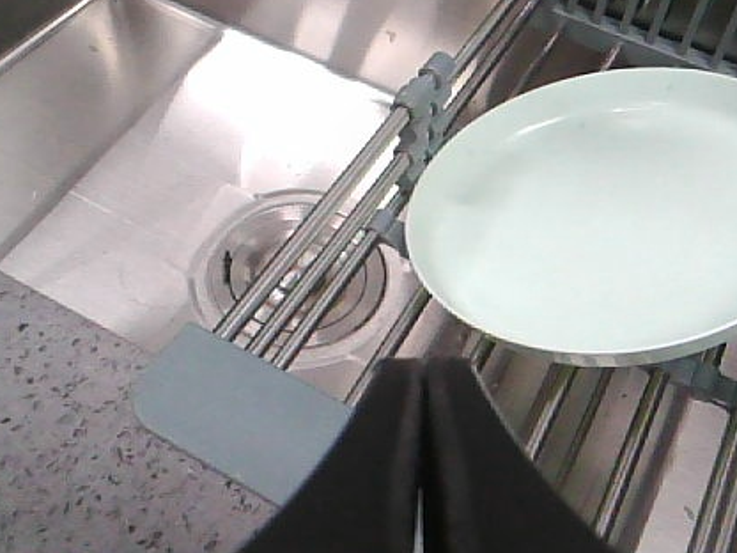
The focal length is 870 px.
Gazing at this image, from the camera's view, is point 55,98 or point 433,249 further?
point 55,98

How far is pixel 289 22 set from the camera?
642 mm

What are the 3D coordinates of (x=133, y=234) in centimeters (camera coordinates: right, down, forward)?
(-14.9, -2.7, 57.4)

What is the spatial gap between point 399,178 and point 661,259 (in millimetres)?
121

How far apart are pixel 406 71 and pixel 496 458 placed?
1.794 feet

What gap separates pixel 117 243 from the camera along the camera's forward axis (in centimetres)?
57.0

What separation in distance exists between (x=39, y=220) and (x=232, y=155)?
12.9 centimetres

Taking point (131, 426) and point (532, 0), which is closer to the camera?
point (131, 426)

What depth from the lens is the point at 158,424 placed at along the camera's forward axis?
26.4 cm

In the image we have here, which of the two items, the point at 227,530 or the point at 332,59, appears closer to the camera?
the point at 227,530

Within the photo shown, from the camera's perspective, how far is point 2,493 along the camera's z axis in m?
0.254

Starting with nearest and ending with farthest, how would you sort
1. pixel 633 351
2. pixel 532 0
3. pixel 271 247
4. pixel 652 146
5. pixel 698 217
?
pixel 633 351
pixel 698 217
pixel 652 146
pixel 532 0
pixel 271 247

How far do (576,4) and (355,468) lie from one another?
1.512 ft

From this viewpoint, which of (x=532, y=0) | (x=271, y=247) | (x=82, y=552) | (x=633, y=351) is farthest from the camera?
(x=271, y=247)

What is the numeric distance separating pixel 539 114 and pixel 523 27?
5.6 cm

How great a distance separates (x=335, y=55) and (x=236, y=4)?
8.9 centimetres

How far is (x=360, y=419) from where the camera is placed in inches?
3.92

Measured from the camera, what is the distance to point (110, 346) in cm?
28.3

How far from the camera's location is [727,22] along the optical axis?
0.457 metres

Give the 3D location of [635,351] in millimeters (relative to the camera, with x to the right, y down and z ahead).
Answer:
(93, 27, 306)

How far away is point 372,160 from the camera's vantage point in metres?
0.369

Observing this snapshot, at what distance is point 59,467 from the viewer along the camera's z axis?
0.259m

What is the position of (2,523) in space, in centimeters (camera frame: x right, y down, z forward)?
(-9.6, 6.5, 24.9)
